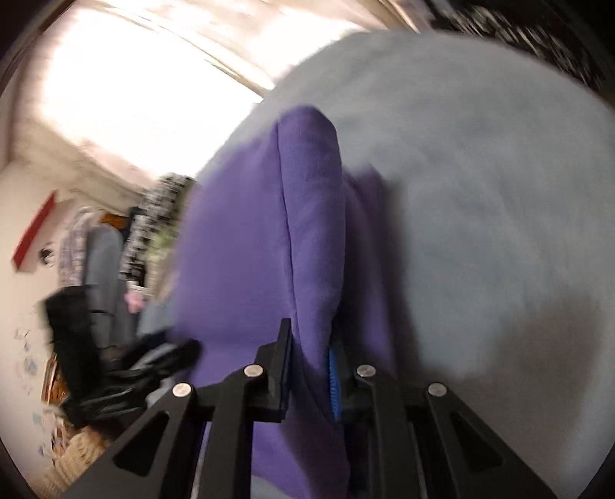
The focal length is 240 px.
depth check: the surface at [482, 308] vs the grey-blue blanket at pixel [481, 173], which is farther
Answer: The grey-blue blanket at pixel [481, 173].
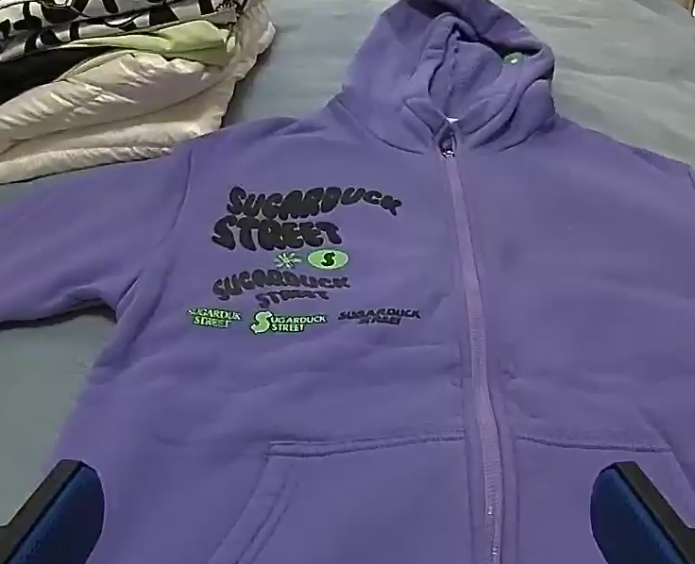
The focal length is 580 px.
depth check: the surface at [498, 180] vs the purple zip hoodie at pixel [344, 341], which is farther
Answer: The surface at [498, 180].
